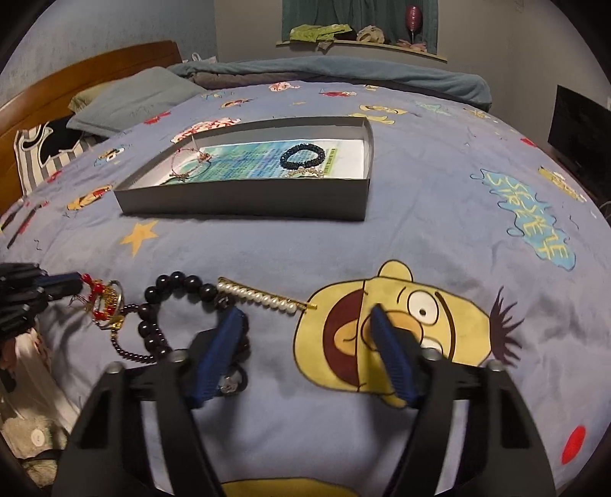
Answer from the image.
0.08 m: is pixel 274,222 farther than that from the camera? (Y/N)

Y

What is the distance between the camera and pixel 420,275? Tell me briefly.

The distance from the camera to pixel 420,275 is 13.8 cm.

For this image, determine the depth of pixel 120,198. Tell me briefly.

In camera coordinates, pixel 120,198 has a depth of 21.8 cm.

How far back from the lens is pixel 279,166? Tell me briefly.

In camera coordinates, pixel 279,166 has a depth of 26.0 cm.

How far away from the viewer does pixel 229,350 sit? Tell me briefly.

The depth of pixel 229,350 is 9.4 cm.

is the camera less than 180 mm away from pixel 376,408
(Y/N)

Y

